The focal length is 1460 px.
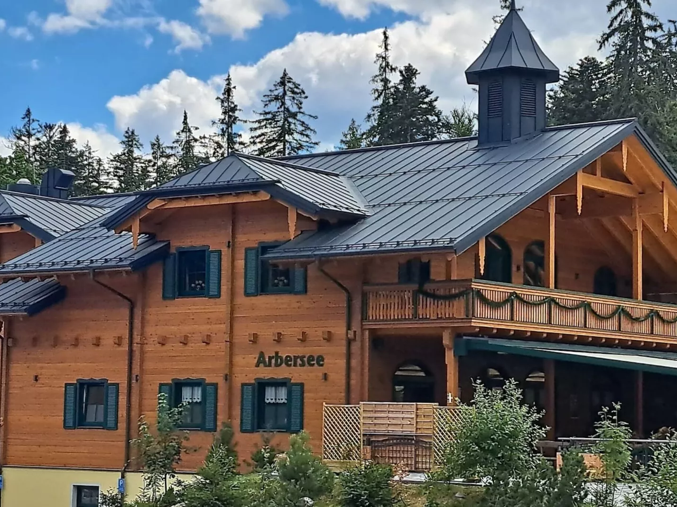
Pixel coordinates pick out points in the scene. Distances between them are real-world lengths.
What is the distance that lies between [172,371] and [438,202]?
8024mm

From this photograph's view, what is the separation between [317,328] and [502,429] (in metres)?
9.24

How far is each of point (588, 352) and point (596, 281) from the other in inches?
256

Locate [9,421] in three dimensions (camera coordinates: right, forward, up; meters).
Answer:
(-8.91, 39.29, -4.55)

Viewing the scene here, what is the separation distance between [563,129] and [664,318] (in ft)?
18.1

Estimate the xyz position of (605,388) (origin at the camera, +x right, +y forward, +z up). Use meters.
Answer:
(7.23, 39.55, -3.67)

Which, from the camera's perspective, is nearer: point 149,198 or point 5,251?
point 149,198

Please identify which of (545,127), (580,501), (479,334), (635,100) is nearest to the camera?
(580,501)

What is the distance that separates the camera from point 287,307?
34458mm

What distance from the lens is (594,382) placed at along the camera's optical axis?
1538 inches

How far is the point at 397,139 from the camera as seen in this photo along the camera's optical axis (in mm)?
70658

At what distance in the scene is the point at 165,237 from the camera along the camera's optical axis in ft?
121

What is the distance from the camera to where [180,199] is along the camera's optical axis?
3524 centimetres

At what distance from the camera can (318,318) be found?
33935 mm

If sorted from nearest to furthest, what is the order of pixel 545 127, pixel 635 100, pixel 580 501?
pixel 580 501, pixel 545 127, pixel 635 100

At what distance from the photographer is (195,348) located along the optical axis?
36.0 m

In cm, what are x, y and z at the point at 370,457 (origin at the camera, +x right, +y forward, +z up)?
(68, 3113, -438)

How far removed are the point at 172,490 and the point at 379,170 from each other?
11.5 m

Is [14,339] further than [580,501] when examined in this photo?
Yes

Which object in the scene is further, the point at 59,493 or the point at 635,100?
the point at 635,100

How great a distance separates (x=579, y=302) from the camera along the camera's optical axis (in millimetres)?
34498

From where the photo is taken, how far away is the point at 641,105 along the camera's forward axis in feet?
206

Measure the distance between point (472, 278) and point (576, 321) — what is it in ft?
9.33
